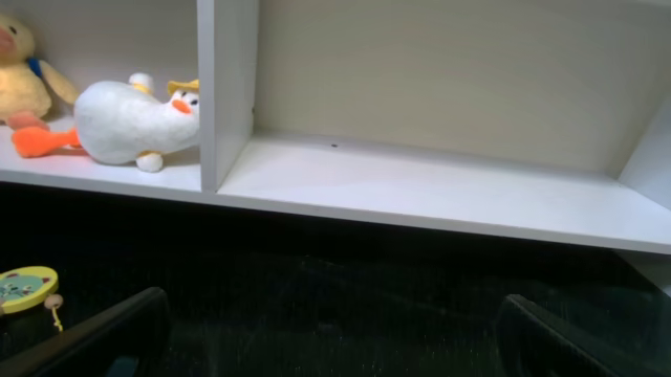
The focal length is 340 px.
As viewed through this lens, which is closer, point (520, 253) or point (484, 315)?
point (484, 315)

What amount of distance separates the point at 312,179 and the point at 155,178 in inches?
5.64

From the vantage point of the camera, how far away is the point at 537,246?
0.452m

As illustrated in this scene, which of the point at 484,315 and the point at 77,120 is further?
the point at 484,315

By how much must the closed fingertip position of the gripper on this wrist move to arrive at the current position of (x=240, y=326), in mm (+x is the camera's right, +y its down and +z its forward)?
(-78, 82, 187)

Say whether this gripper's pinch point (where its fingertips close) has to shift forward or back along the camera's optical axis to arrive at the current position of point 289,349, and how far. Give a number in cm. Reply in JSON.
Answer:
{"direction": "forward", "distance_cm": 17.4}

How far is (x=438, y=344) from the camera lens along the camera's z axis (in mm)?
295

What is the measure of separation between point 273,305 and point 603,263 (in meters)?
0.421

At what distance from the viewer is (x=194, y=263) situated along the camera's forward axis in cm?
34.7

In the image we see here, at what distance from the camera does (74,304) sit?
0.936 feet

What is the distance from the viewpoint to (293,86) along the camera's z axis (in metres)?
0.443

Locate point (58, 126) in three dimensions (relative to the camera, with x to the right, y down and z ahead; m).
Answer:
(-0.301, -0.072, 0.372)

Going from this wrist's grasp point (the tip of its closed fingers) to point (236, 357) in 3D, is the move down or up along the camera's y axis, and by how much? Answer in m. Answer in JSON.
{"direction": "down", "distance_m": 0.096}

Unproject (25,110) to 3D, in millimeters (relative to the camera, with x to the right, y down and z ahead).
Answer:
(-324, -86, 359)

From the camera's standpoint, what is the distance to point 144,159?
0.307 m

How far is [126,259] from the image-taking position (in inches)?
13.36

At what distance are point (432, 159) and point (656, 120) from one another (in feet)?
1.038

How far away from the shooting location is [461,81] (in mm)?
444

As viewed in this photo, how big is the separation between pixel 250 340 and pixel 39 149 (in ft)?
0.851

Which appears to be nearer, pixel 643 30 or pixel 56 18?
pixel 56 18

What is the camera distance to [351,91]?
0.448m

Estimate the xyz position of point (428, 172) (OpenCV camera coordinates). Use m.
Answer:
(0.113, -0.023, 0.409)

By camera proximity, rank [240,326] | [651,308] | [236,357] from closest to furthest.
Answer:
[236,357] → [240,326] → [651,308]

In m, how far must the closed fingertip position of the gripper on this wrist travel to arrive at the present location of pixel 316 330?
0.213

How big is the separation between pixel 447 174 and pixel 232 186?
24.9cm

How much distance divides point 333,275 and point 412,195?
116 millimetres

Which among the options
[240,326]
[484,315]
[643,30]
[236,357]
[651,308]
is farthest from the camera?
[643,30]
